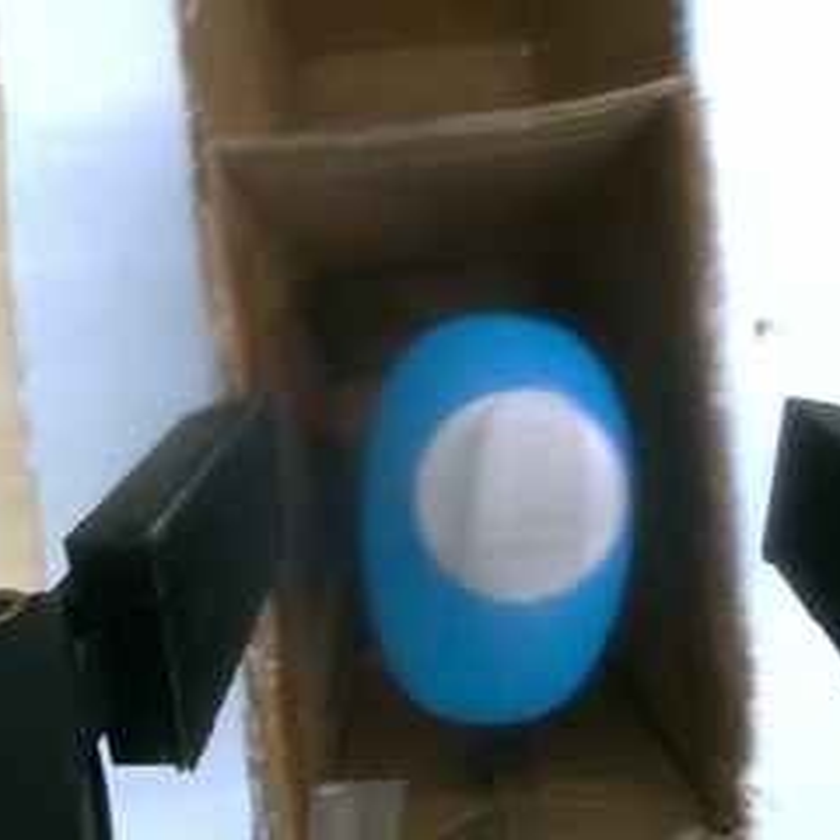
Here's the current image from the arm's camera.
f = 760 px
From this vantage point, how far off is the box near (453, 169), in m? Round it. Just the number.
0.17

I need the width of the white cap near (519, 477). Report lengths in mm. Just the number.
33

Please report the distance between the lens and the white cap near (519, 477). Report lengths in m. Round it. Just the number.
0.12

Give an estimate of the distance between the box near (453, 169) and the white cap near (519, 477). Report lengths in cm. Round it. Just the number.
8

